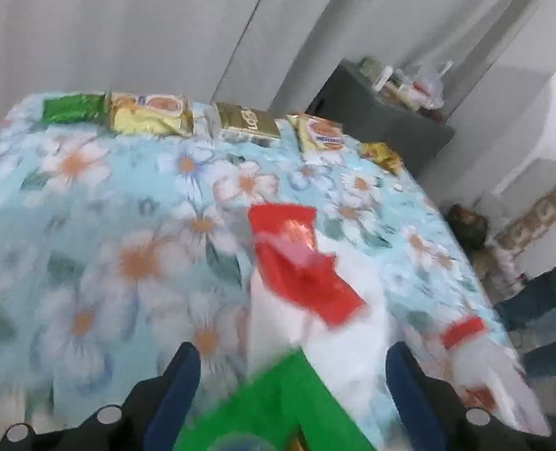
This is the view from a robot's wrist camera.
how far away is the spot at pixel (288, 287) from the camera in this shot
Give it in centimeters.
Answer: About 23.8 cm.
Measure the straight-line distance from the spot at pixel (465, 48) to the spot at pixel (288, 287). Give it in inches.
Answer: About 63.6 in.
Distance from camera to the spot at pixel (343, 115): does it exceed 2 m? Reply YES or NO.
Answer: NO.
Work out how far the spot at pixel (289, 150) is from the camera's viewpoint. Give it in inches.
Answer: About 15.0 in.
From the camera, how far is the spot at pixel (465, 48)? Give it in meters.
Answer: About 1.259 m.
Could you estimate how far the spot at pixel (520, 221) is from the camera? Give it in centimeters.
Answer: About 144.7 cm.
